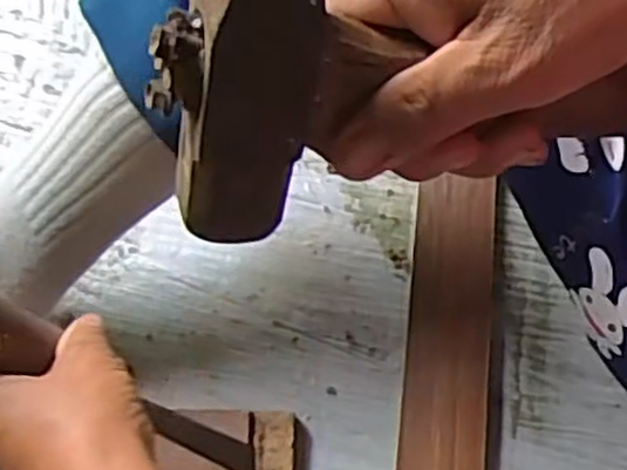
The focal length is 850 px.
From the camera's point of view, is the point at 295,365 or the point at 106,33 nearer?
the point at 106,33

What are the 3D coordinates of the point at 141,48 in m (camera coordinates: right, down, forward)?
(-0.083, -0.089, 0.405)

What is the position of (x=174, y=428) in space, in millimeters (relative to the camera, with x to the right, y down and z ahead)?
(-71, 99, 438)

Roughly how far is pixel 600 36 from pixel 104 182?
282mm

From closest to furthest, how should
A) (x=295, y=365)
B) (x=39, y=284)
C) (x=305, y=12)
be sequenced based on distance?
(x=305, y=12)
(x=39, y=284)
(x=295, y=365)

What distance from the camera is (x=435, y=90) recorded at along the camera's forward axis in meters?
0.231

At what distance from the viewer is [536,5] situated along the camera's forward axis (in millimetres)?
228

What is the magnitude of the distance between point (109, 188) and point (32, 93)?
0.193m

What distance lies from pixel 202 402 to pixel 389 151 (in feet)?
1.030

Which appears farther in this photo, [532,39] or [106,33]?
[106,33]

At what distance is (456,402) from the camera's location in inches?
20.07

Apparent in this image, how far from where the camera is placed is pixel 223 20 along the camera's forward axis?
0.676ft

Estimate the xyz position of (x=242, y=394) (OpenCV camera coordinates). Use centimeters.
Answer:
(-4.3, 9.6, 51.7)

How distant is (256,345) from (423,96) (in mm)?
323

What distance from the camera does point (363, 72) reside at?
0.236 meters

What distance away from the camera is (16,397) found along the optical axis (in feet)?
1.071

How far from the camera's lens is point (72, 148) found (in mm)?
434

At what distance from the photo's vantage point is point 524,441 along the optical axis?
50.3 cm

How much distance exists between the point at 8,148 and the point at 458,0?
42.8 centimetres

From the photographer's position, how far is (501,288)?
54.1cm

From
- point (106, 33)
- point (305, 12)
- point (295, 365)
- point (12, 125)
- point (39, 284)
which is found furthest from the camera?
point (12, 125)

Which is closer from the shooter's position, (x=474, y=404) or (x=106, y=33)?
(x=106, y=33)
